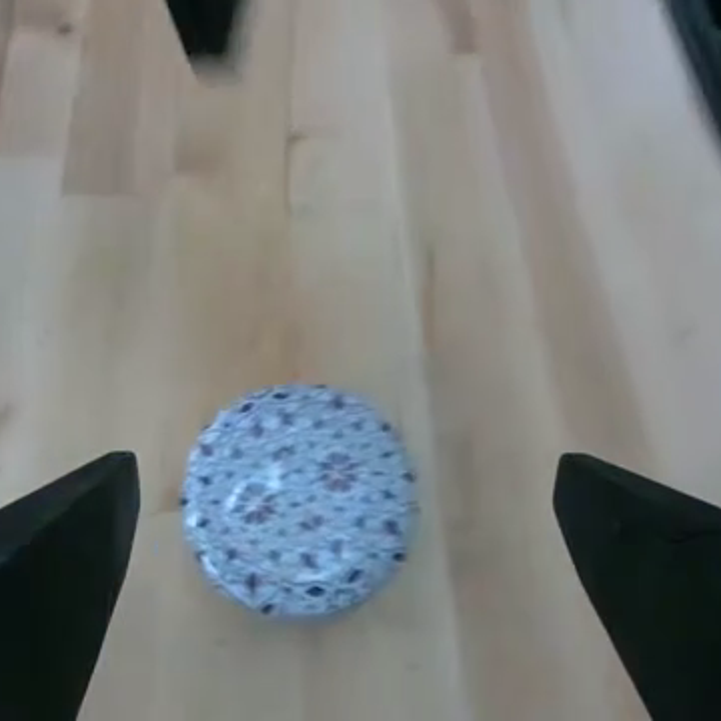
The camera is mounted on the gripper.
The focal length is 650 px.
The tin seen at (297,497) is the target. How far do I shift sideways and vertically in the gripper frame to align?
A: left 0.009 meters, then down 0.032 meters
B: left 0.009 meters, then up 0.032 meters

A

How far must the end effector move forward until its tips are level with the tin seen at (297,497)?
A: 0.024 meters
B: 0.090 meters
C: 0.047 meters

C

